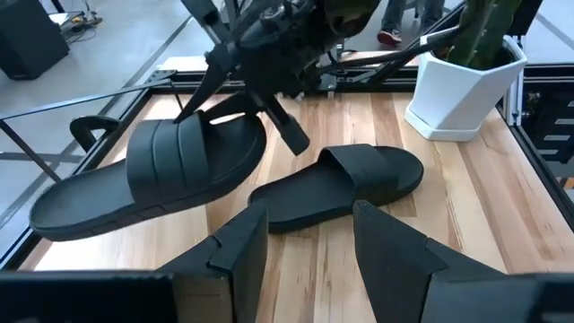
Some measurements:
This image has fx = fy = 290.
Pixel <47, 57> has a depth from the camera of 2.9 m.
Seen from the camera, pixel <35, 175> lies at a depth of 1.8 m.
Relative to the camera, pixel <48, 40> sits at a depth of 2.9 m.
Pixel <50, 41> lies at roughly 2.9 m from the camera.
Straight-line distance, pixel <47, 57> to pixel <547, 126>: 3.9 m.
Of pixel <547, 126> and pixel <457, 181>, the one in front from the camera's view is pixel <457, 181>.
Pixel <35, 175> and pixel <50, 41> sit about 1.9 m from each other.
